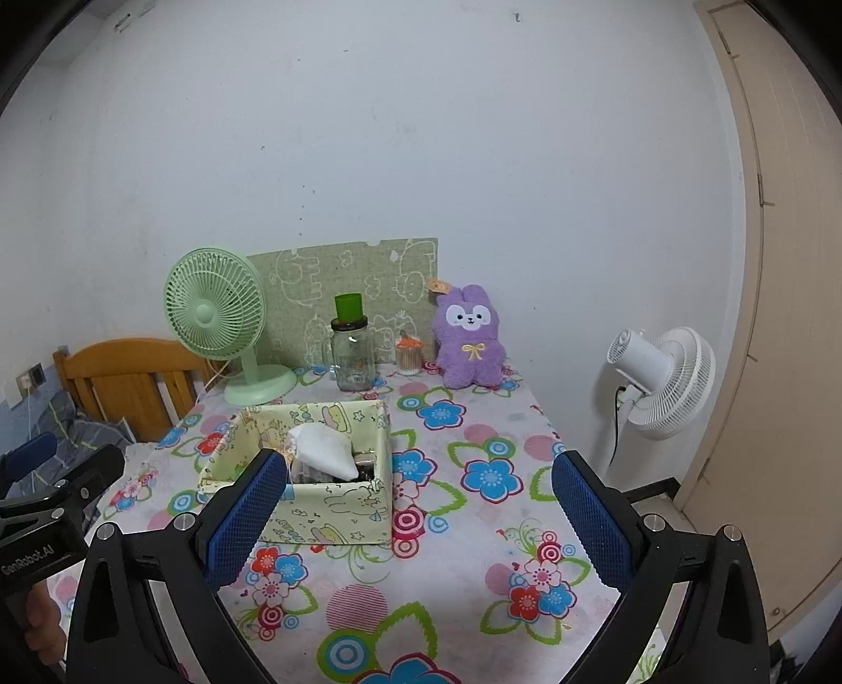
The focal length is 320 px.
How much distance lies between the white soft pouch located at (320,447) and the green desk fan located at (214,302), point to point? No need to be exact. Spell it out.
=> thirty-three centimetres
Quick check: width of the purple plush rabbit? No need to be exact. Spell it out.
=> twelve centimetres
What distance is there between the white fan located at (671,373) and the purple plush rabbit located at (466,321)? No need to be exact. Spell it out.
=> fifty centimetres
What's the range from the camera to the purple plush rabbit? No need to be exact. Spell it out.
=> sixty-three centimetres
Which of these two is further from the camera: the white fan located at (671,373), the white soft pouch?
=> the white fan
